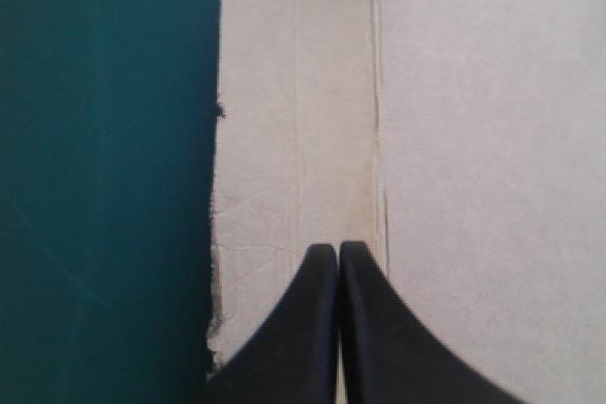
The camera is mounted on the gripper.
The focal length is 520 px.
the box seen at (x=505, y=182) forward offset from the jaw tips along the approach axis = 179 mm
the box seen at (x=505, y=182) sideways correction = 102 mm right
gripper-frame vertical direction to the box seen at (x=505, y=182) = down
